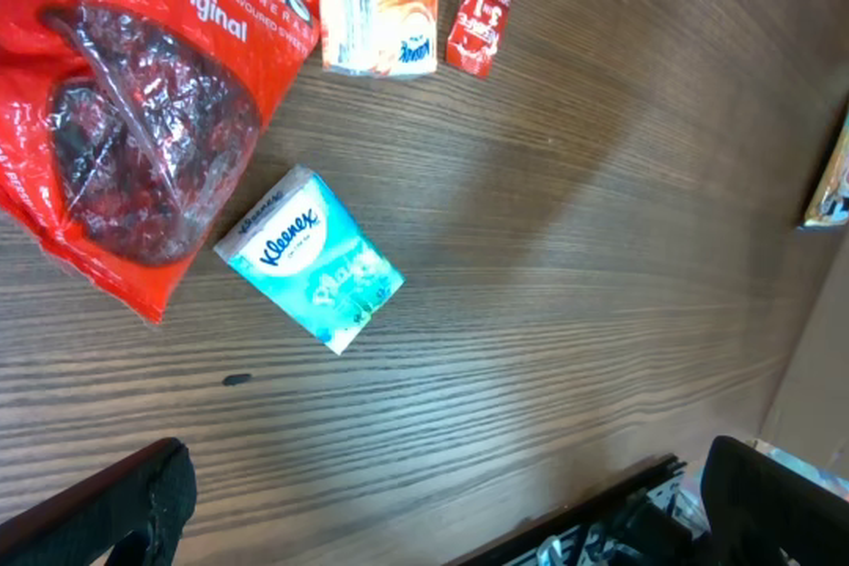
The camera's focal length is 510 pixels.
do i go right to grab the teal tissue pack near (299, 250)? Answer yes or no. No
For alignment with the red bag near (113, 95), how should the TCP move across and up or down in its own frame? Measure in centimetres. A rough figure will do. Left: 9 cm; up: 6 cm
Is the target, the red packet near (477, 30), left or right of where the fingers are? Right
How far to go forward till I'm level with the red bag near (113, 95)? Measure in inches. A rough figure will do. 3 in
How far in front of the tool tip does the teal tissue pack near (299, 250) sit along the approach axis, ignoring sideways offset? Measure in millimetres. 125 mm
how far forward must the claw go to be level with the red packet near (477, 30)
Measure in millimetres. 219 mm
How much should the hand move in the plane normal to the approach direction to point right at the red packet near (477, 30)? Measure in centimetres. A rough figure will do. Right: 1 cm; up: 7 cm
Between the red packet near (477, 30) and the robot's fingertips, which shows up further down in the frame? The robot's fingertips
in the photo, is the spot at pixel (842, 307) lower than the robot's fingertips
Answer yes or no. No
